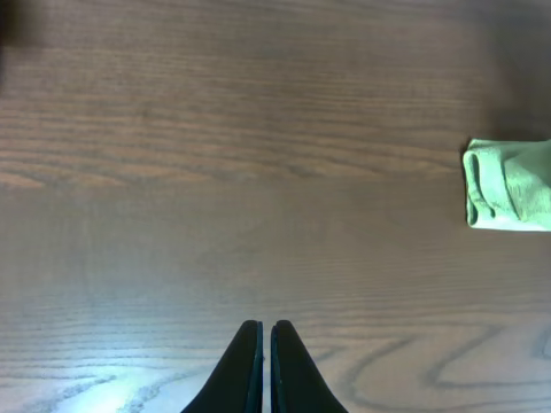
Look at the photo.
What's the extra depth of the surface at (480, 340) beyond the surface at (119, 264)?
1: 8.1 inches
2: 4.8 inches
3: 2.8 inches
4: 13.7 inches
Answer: 3: 2.8 inches
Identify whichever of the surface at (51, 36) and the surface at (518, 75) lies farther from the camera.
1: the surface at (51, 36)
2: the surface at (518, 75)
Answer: 2: the surface at (518, 75)
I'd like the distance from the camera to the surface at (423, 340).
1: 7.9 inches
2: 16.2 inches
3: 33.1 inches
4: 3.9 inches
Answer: 2: 16.2 inches
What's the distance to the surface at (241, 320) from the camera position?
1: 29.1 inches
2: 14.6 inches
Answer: 2: 14.6 inches
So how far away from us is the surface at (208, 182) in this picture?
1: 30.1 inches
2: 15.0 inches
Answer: 2: 15.0 inches
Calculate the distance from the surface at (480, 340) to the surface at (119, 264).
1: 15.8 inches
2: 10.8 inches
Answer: 1: 15.8 inches
